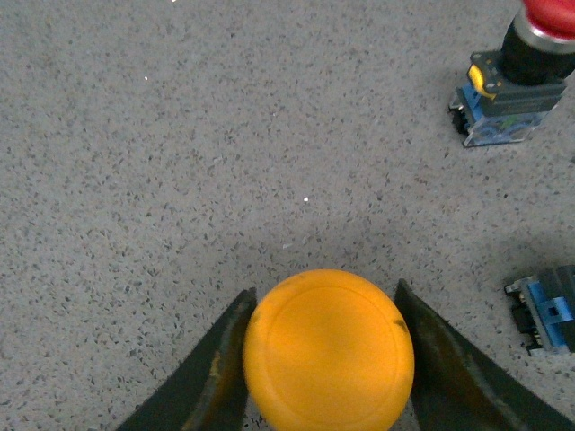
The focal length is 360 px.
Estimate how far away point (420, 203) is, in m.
0.179
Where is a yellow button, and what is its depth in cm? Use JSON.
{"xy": [328, 351], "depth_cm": 7.6}
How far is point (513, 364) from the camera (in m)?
0.145
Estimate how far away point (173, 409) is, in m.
0.059
